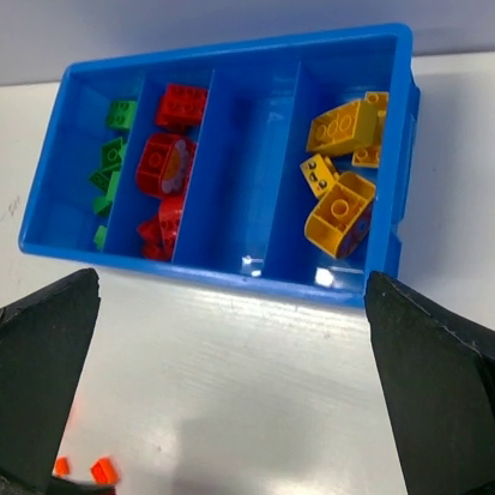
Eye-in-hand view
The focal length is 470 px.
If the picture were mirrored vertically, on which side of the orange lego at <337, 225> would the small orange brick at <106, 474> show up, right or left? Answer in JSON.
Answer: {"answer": "left"}
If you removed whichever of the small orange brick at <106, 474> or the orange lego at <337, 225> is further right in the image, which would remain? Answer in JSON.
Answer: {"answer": "the small orange brick"}
